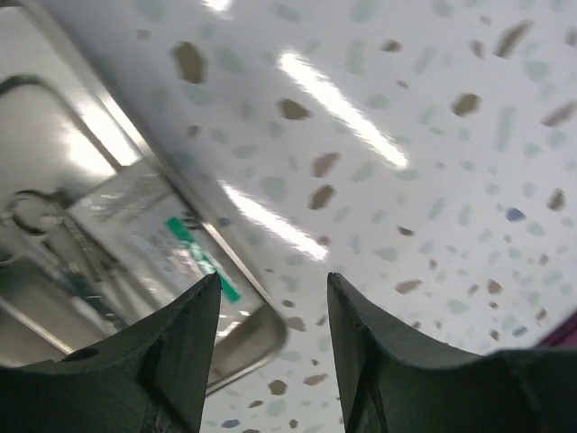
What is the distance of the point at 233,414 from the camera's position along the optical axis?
0.311 m

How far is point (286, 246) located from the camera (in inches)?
9.68

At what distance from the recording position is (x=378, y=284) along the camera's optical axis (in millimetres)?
280

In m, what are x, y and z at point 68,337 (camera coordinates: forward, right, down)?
(0.239, -0.155, 0.081)

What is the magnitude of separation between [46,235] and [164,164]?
0.266ft

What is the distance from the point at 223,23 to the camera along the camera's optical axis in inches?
7.04

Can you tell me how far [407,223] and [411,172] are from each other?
4.0 centimetres

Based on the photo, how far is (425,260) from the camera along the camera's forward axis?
0.280m

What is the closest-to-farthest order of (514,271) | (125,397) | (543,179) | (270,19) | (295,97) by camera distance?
(125,397) → (270,19) → (295,97) → (543,179) → (514,271)

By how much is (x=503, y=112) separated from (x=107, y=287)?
0.284 metres

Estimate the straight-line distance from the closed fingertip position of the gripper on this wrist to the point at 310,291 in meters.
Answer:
0.126

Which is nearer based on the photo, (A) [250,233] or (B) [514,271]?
(A) [250,233]

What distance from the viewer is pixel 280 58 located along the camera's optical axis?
0.192 metres

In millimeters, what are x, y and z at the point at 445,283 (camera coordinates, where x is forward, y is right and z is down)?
(297, 128, 54)

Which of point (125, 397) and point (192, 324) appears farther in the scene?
point (192, 324)

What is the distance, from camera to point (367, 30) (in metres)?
0.195

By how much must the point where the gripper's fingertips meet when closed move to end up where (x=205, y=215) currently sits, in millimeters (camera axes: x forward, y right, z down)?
(66, -46, -27)

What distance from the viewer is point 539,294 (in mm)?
331

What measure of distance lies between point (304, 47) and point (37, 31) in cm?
12.9

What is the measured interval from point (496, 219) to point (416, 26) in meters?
0.163

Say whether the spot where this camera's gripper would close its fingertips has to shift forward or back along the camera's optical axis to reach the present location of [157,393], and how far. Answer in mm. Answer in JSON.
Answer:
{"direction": "back", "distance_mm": 75}

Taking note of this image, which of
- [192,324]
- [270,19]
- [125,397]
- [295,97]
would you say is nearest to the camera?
[125,397]

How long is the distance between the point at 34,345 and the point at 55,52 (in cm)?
19.0

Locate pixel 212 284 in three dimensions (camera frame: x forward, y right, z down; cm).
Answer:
(13.0, -3.0, 2.4)

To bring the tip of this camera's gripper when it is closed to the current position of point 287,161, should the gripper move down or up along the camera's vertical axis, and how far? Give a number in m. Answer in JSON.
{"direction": "up", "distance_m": 0.061}

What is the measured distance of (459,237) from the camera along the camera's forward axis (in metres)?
0.278

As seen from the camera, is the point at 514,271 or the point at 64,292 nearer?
the point at 64,292
